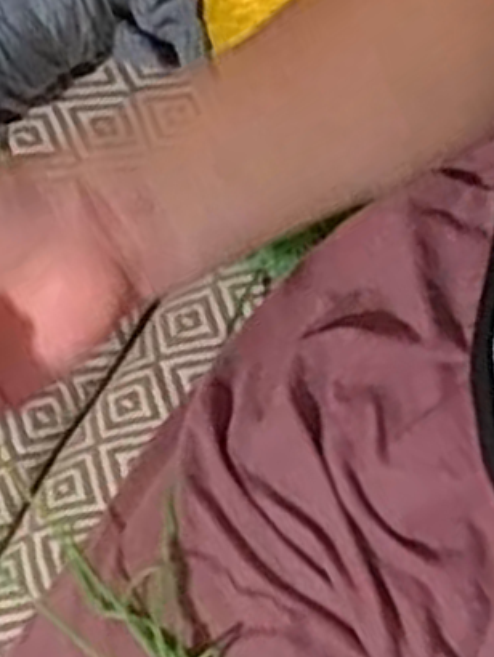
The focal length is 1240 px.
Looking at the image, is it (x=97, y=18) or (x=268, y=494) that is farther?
(x=97, y=18)

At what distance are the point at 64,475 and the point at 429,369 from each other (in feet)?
0.620

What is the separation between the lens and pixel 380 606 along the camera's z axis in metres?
0.410

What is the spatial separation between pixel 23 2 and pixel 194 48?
0.083 meters

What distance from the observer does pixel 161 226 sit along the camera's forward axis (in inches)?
14.42

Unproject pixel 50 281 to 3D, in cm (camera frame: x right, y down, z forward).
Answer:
(-5.5, -1.3, 35.2)

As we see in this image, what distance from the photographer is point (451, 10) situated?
0.397 metres

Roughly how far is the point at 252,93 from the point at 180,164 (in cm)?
3.5

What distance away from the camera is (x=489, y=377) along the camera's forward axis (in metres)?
0.413

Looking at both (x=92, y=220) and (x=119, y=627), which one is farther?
(x=119, y=627)

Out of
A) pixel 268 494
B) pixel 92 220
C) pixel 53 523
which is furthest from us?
pixel 53 523

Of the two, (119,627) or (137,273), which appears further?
(119,627)

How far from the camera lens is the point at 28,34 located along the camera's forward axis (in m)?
0.538

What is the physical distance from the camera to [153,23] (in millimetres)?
565

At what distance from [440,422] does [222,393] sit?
90 mm

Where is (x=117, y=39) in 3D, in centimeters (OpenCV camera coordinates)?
(-6.0, -13.5, 58.0)

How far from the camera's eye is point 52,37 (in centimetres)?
54.4

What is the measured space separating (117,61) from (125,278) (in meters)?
0.251

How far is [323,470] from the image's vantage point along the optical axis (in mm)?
427

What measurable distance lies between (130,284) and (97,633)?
14.2 centimetres

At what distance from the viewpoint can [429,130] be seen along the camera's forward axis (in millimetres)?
399

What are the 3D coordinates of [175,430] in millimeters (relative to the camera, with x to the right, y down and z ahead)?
(-27, 39, 475)

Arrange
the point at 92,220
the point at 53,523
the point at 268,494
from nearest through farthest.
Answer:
1. the point at 92,220
2. the point at 268,494
3. the point at 53,523
